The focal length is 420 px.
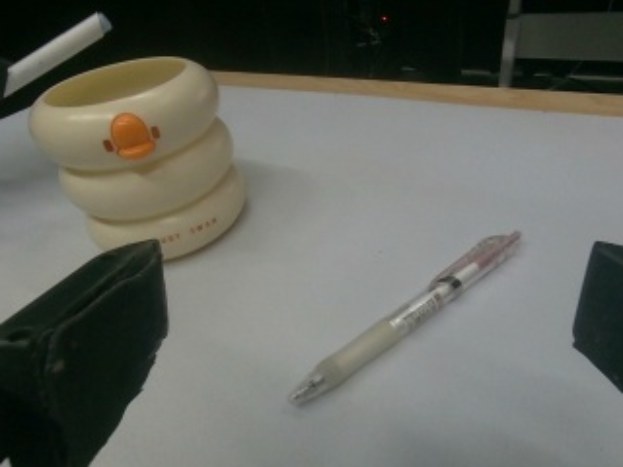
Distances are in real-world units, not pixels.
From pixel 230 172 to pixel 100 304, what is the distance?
210mm

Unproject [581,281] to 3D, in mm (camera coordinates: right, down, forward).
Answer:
(134, 24, 204)

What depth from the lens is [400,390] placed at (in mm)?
175

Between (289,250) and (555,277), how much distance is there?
14.5 cm

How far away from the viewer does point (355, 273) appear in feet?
0.761

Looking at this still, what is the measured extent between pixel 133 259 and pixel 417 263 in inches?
7.13

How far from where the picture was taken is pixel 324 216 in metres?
0.277

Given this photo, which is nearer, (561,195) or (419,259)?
(419,259)

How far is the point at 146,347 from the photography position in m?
0.076

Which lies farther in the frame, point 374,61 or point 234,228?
point 374,61

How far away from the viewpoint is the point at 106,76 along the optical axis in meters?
0.269

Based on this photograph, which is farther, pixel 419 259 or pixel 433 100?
pixel 433 100

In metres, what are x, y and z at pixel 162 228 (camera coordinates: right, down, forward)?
(-0.084, -0.003, 0.242)

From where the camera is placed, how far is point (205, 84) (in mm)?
232

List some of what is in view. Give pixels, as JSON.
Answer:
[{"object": "clear pen", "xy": [407, 318]}]

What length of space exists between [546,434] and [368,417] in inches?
2.57

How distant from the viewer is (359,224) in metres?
0.265

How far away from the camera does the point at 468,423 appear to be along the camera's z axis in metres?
0.160
